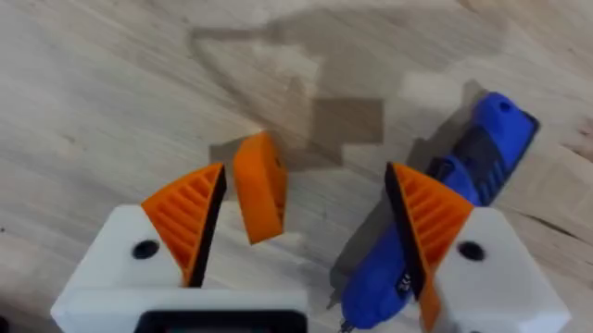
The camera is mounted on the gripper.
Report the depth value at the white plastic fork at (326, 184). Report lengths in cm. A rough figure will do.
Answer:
I don't see the white plastic fork anywhere in the frame.
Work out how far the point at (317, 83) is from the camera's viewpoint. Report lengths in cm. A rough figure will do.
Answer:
25 cm
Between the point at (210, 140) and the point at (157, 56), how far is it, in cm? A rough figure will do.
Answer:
7 cm
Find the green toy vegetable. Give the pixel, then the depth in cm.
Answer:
No green toy vegetable in view, so I can't say.
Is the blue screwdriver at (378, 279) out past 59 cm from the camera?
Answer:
No
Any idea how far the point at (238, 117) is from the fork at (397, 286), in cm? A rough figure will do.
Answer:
There isn't a fork in this view.
